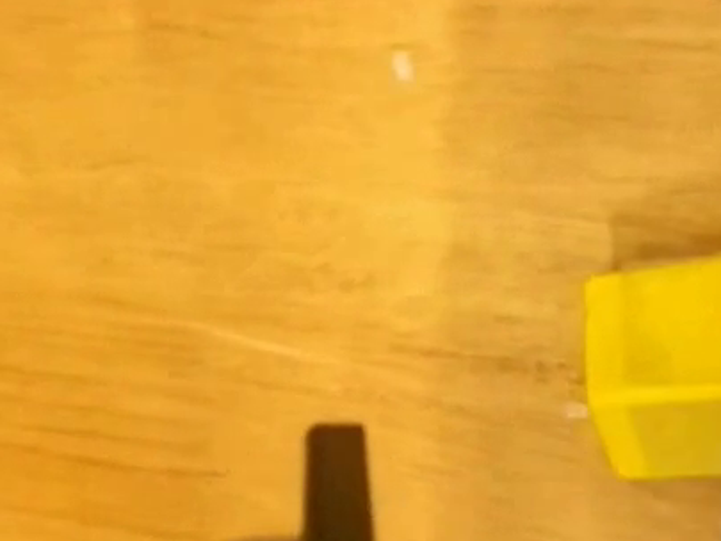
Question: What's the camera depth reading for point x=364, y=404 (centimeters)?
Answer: That's 27.9 cm.

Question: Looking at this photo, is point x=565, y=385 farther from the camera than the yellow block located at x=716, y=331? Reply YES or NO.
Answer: YES.

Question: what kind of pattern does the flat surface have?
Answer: It has a streaky wood grain running roughly left to right.

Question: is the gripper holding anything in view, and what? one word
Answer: Nothing

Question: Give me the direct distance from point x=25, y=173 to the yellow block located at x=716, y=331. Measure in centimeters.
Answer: 15.4 cm

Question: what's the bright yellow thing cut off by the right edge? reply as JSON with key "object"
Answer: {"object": "box-like or block-like item with angled faces"}

